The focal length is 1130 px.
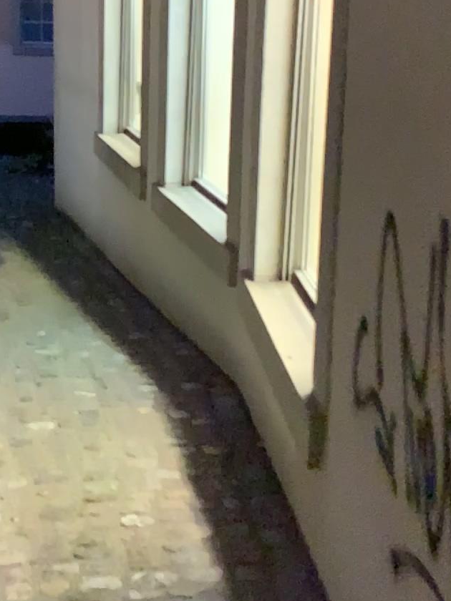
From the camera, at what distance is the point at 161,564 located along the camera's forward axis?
2.80m

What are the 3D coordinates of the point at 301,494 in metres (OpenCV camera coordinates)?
(0.19, 0.48, 2.91)

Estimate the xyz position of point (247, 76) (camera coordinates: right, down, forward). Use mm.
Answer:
(79, -777, 3888)

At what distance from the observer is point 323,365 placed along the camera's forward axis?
8.90 feet

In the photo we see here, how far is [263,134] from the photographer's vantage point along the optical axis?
12.5ft

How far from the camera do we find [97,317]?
4952 mm

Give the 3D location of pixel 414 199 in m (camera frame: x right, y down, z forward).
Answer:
(0.32, -0.17, 1.95)

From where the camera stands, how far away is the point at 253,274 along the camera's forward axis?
3859 mm

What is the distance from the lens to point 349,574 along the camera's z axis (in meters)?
2.42

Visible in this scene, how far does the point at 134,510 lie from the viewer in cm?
309

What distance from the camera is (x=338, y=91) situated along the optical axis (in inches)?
100

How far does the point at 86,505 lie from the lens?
3113 mm
